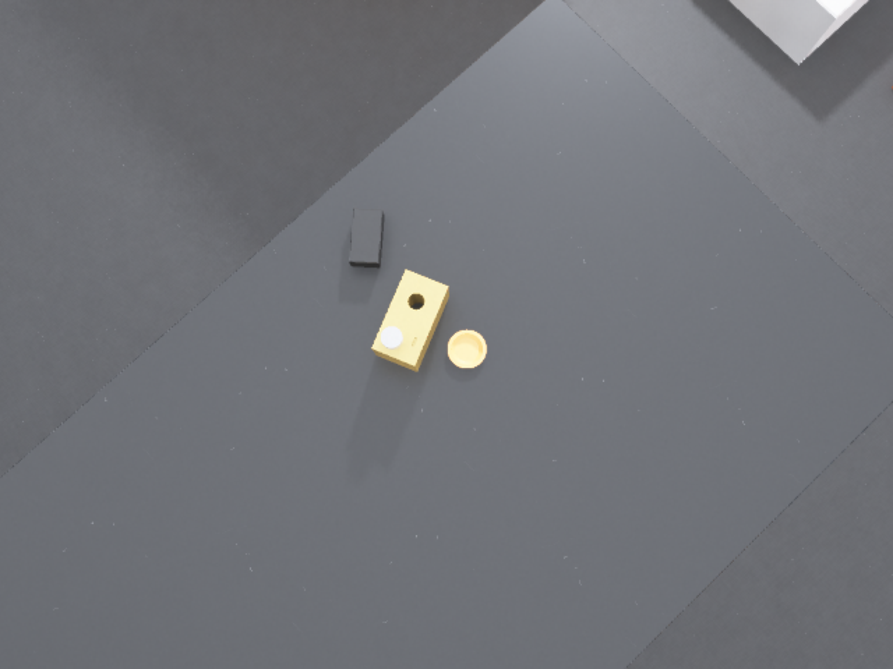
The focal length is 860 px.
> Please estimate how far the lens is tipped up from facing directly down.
10 degrees.
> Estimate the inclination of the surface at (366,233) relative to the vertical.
90 degrees.
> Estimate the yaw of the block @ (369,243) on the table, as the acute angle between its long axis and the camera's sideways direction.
86 degrees.
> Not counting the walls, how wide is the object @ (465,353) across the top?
44 millimeters.
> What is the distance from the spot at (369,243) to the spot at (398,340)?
160 millimeters.
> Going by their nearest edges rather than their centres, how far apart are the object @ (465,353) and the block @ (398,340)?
25 millimeters.
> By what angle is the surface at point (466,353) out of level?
2 degrees.
